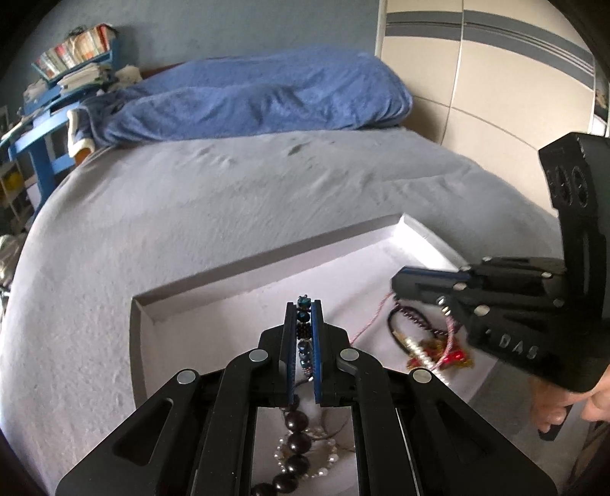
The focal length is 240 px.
<question>Please report the distance between the lens and point 236,370. Reply in plain English.</question>
<answer>It's 7.0 cm away.</answer>
<question>How far is point 273,403 located from point 117,361? Reply in plain English.</question>
<answer>About 17.1 cm, straight-line.</answer>
<question>What's the distance from my viewpoint to point 374,372? Reply in plain English.</question>
<answer>Point 374,372 sits about 6.7 cm away.</answer>
